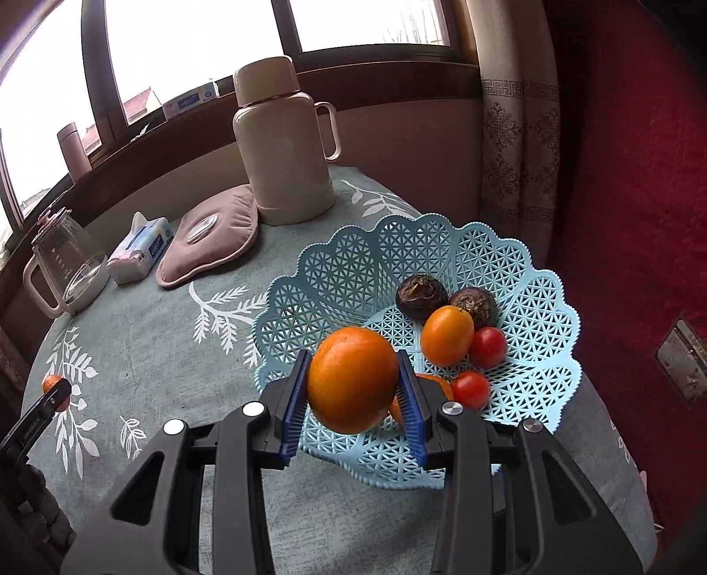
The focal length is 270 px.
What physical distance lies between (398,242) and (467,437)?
20.2cm

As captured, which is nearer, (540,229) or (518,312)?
(518,312)

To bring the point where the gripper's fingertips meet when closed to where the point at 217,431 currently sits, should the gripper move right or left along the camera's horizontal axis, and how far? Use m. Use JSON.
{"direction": "left", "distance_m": 0.042}

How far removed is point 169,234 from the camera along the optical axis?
42.9 centimetres

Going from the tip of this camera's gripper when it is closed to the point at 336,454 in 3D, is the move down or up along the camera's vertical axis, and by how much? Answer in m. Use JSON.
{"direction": "down", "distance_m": 0.042}

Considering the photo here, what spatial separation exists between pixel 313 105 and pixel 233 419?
0.377m

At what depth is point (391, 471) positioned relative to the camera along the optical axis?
106 mm

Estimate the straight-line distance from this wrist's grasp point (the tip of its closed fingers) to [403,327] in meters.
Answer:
0.097

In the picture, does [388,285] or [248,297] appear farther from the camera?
[248,297]

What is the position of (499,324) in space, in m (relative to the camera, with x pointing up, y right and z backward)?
(-0.027, 0.119, -0.192)

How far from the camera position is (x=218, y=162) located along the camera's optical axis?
1.674 feet

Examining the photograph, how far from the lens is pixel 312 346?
197 millimetres

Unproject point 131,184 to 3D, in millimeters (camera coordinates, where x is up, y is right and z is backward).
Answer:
(246, -509, -441)

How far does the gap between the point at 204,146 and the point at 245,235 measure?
13.55 inches

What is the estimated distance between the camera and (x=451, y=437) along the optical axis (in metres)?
0.066

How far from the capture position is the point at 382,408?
9.9cm

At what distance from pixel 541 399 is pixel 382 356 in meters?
0.109

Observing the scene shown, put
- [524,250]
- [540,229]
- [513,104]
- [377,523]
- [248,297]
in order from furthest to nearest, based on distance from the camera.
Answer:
[540,229]
[513,104]
[248,297]
[524,250]
[377,523]

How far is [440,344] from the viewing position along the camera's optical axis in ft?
0.542

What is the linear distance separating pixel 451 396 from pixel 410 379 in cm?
7.1

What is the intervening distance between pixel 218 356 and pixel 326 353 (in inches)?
6.81

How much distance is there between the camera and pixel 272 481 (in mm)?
142

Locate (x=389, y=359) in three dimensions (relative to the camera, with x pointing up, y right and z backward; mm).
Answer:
(-26, 15, -101)

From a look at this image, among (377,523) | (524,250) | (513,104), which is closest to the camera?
(377,523)

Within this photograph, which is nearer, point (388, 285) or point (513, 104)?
point (388, 285)

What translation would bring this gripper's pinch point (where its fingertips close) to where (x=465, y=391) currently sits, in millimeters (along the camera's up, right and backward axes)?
(-25, 69, -19)

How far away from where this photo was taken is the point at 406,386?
9.1 cm
